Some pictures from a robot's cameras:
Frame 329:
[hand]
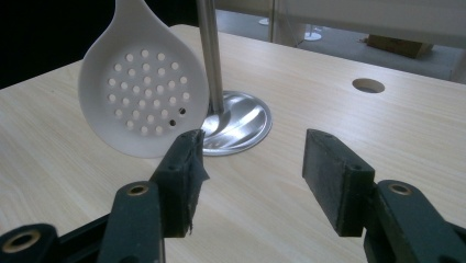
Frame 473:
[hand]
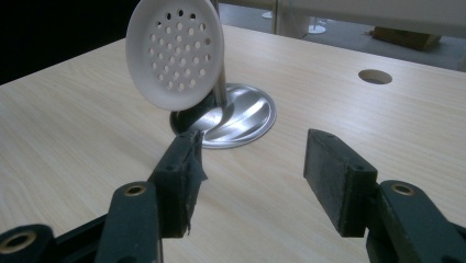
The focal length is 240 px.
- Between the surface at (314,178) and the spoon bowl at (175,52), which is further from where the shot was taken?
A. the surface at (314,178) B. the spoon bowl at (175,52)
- B
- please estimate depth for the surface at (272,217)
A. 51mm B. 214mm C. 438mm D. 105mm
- B
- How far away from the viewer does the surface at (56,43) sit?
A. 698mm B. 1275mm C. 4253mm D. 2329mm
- A
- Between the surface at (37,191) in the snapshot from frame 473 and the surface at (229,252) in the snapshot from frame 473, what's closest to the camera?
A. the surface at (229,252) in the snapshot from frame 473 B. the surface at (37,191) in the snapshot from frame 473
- A
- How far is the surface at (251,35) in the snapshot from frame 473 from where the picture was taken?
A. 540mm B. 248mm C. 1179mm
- A
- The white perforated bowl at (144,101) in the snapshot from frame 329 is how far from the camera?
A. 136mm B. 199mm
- B
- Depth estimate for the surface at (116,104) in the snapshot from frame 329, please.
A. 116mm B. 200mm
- B
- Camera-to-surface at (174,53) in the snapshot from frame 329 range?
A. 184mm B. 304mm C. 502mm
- A
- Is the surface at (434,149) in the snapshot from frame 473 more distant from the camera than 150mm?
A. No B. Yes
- B
